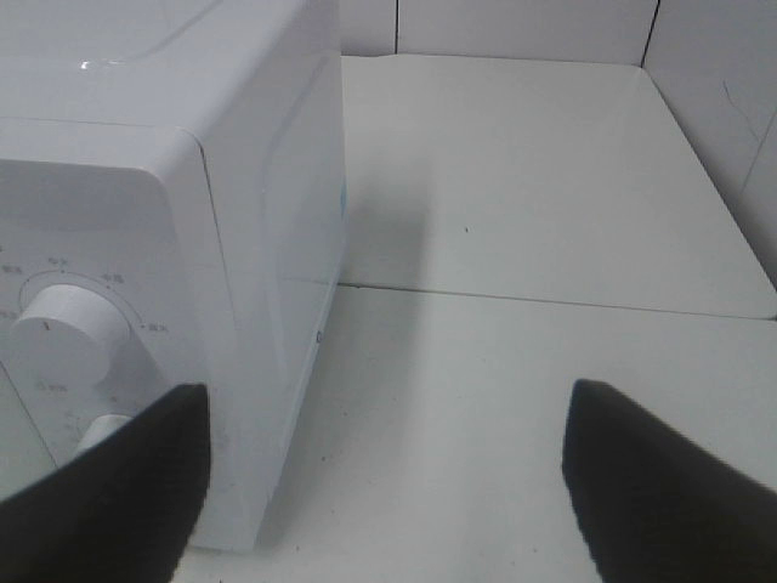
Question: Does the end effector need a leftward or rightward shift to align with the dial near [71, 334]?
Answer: left

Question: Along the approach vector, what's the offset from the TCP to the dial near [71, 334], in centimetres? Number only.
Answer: 9.6

